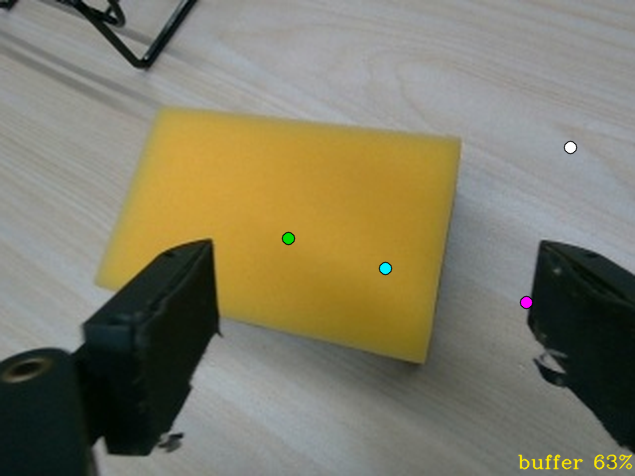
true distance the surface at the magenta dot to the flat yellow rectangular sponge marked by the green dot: 9 cm
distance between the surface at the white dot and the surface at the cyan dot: 9 cm
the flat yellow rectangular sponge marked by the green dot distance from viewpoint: 13 cm
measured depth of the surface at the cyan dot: 12 cm
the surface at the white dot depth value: 16 cm
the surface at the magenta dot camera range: 15 cm
